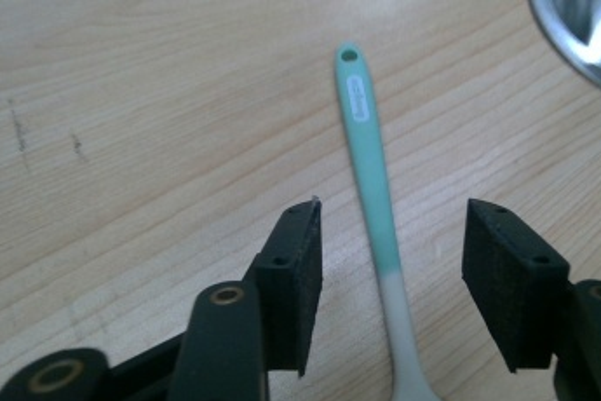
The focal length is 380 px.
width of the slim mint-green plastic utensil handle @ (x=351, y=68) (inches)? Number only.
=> 0.5
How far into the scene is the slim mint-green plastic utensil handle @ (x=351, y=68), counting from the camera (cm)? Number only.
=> 17.0
